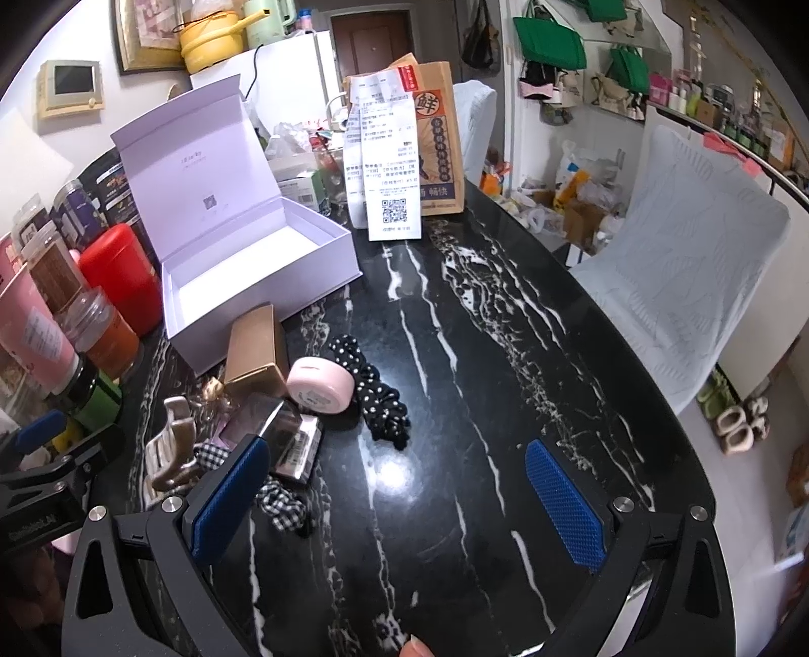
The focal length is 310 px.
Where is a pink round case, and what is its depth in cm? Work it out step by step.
Position in the image: (318, 384)
Edge pixels: (288, 375), (351, 396)
Size in pixels = √((351 - 288)² + (396 - 375)²) = 66 px
Real size ≈ 4.8 cm
Distance = focal length · real size / size in pixels = 310 · 4.8 / 66 = 22.5 cm
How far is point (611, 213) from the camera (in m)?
1.367
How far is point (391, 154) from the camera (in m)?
0.355
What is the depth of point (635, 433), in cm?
19.4
